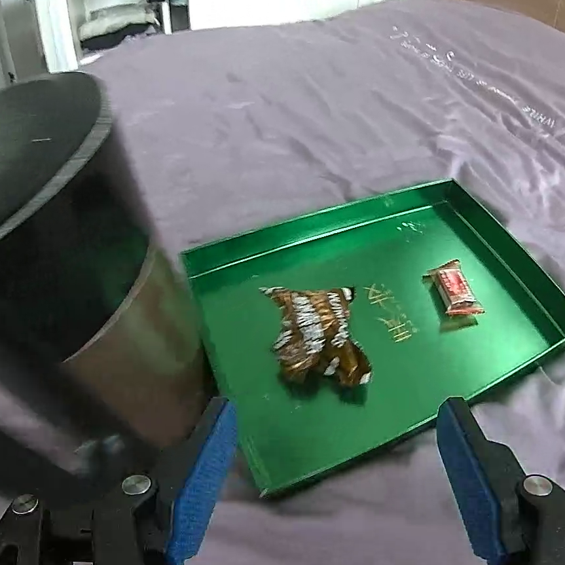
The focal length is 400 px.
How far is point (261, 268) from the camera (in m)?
0.36
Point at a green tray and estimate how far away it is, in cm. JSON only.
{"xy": [522, 247], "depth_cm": 37.6}
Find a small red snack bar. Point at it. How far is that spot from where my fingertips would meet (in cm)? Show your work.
Where the fingertips would meet: at (332, 407), depth ≈ 13.1 cm
Small red snack bar: at (455, 289), depth ≈ 33.7 cm
Ahead = object depth - fingertip depth = 33.7 - 13.1 = 20.6 cm
Right of the fingertips ≈ 10.5 cm
Down from the fingertips ≈ -4.6 cm
Straight-line distance = sqrt(ahead^2 + right^2 + down^2) = sqrt(20.6^2 + 10.5^2 + (-4.6)^2) = 23.6 cm
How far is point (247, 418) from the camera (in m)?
0.28
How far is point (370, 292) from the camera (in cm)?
35.0
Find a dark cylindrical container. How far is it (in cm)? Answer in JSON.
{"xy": [25, 279], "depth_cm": 10.5}
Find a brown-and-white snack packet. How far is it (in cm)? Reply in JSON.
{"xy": [323, 335], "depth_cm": 26.7}
